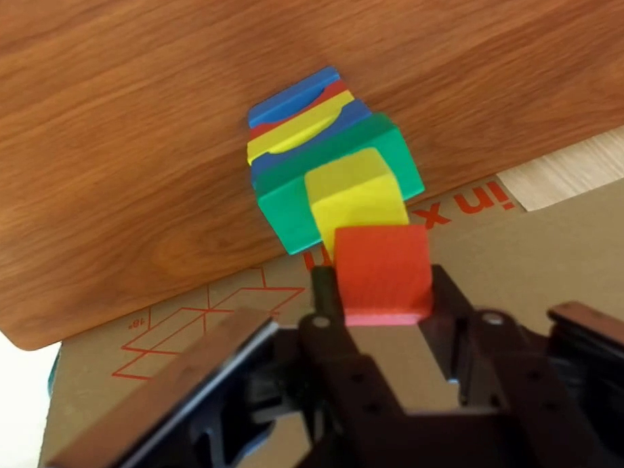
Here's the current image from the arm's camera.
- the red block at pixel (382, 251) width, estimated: 0.030 meters
